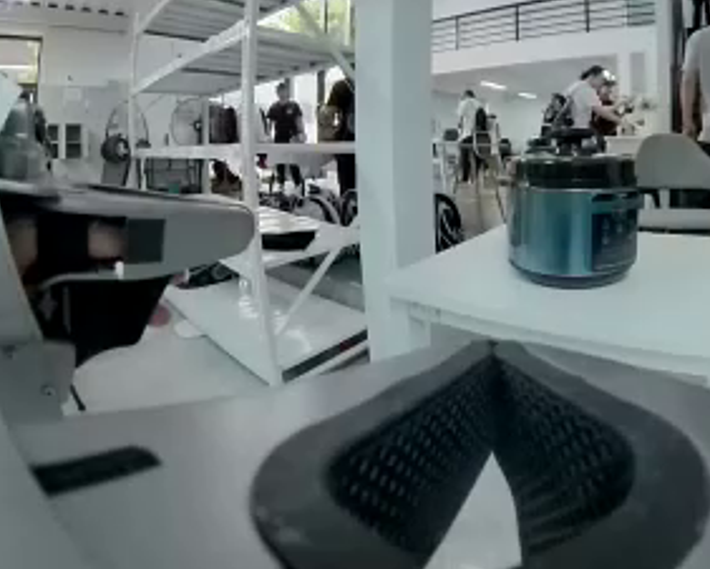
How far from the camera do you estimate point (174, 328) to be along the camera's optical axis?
233.2 centimetres

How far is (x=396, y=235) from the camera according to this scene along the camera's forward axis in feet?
4.810

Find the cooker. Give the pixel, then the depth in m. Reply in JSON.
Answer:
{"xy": [567, 215], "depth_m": 0.528}

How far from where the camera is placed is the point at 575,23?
14.988 feet

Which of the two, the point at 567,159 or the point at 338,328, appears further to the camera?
the point at 338,328

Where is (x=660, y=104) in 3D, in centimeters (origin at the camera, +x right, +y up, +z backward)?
(212.5, 118.9, -187.2)

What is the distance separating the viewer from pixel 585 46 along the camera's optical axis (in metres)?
4.515

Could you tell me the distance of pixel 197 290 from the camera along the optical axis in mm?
2557

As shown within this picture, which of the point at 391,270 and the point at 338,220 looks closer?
the point at 391,270

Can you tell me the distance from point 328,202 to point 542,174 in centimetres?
199.0

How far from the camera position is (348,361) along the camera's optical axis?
1865mm

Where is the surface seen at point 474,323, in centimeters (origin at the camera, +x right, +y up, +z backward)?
(19.1, -7.0, -62.5)

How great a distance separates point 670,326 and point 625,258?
0.531 ft

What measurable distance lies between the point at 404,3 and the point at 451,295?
3.905ft

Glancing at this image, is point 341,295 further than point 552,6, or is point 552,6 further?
point 552,6

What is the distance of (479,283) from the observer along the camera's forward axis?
683 mm

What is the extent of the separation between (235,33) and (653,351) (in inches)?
58.86

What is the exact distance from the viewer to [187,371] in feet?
6.379
